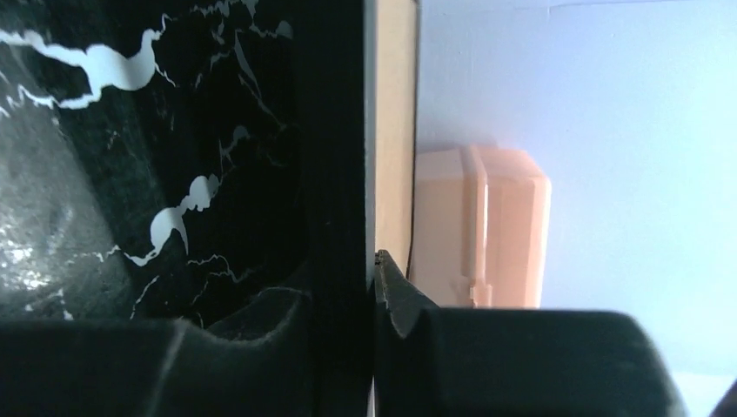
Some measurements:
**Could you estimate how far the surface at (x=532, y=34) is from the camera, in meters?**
roughly 0.625 meters

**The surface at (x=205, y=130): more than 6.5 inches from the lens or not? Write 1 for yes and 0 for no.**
0

